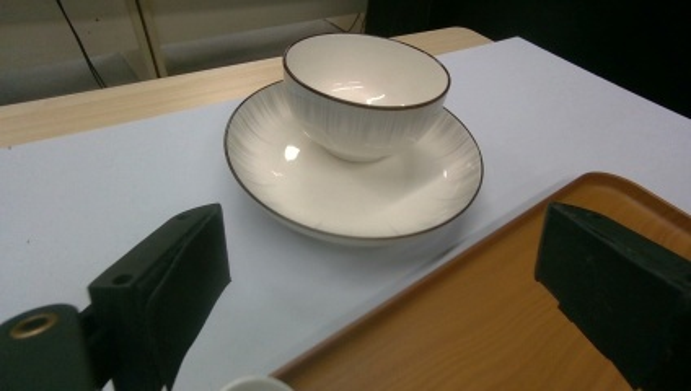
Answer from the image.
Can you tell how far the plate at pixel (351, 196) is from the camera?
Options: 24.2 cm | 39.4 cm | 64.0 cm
24.2 cm
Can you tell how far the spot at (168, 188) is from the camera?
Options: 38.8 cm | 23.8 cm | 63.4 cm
23.8 cm
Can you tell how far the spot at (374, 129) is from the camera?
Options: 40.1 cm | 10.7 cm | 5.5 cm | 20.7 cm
20.7 cm
